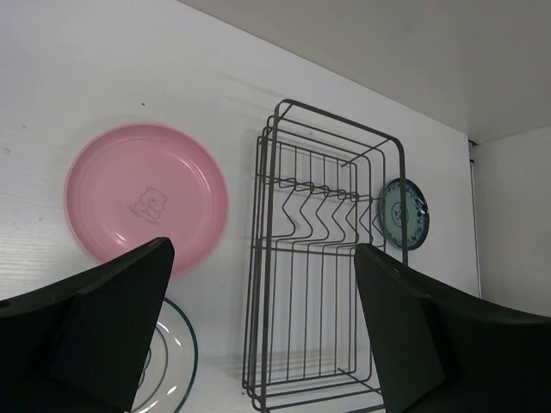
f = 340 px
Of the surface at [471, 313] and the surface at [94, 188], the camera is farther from the surface at [94, 188].
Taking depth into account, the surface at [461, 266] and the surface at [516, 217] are 20.4 cm apart.
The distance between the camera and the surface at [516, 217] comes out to 83.9 cm.
